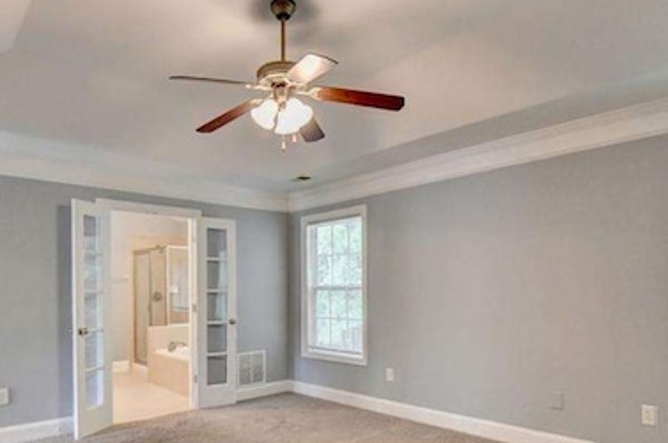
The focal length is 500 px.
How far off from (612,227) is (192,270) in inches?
149

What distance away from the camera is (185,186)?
516cm

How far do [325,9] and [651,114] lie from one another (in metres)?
2.38

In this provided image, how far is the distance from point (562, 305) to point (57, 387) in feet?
13.8

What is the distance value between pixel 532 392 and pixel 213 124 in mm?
3135

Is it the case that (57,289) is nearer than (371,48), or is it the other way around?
(371,48)

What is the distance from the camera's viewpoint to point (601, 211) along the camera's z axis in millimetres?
3787

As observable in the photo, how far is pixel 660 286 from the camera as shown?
3.49 metres

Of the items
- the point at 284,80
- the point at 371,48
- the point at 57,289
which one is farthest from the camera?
the point at 57,289

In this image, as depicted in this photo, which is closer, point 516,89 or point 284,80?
point 284,80

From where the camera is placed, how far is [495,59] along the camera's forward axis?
308cm

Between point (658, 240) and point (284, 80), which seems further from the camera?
point (658, 240)

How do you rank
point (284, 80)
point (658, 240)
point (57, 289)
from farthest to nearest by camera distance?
1. point (57, 289)
2. point (658, 240)
3. point (284, 80)

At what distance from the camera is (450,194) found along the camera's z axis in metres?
4.67

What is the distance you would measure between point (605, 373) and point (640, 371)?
22 cm

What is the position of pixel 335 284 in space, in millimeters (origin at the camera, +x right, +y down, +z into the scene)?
(-1, 728, 5631)

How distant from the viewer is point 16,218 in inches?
159

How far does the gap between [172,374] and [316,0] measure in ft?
16.5

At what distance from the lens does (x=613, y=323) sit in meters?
3.65

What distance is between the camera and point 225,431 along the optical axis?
415 centimetres

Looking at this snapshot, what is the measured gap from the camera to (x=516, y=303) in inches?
163

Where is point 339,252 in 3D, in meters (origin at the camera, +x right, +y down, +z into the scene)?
(0.04, 0.37, 5.66)

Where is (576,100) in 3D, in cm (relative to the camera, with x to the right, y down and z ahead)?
(152, -75, 347)
